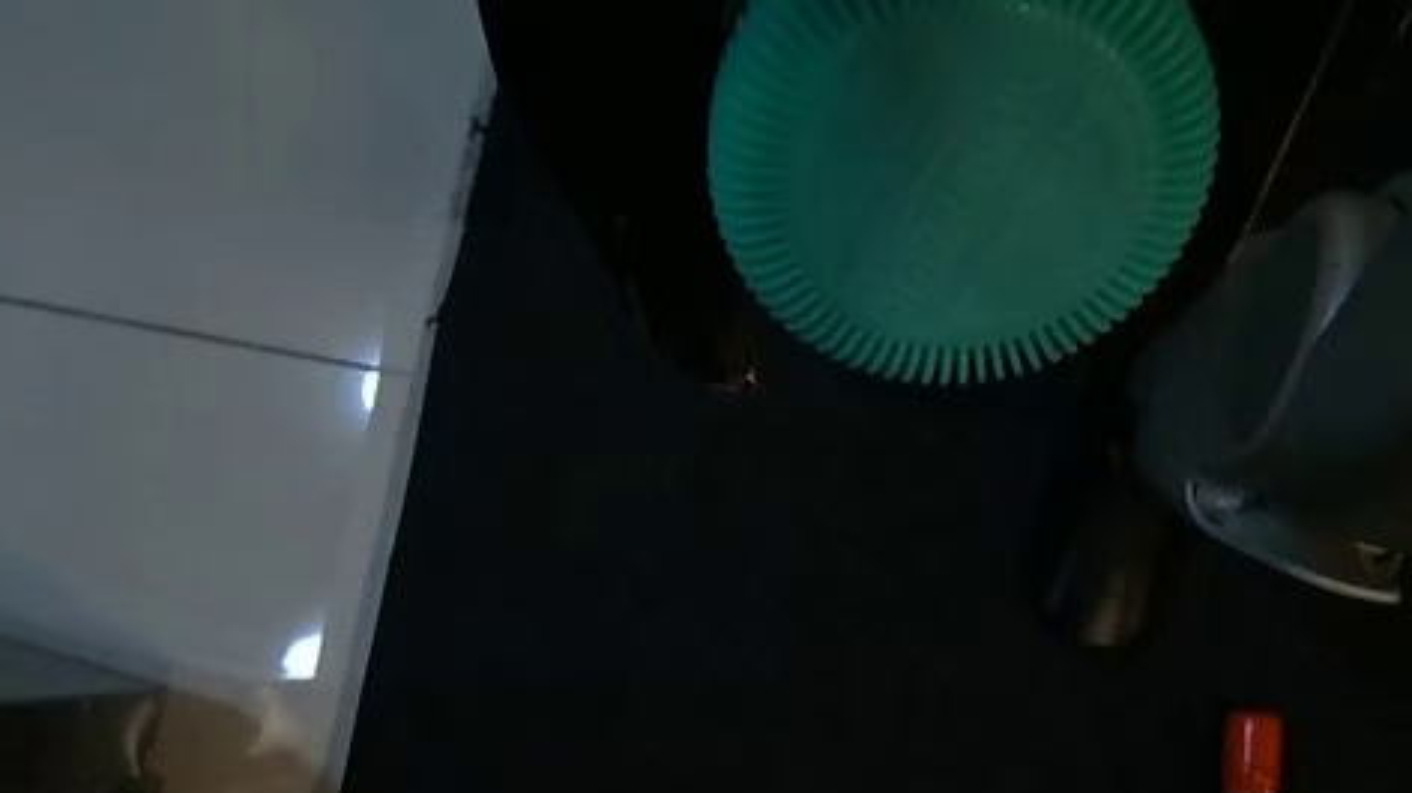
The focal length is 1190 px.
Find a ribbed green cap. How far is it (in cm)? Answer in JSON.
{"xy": [964, 112], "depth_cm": 6.6}
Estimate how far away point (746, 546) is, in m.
0.599
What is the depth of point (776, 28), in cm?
6.5
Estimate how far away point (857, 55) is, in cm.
6.5
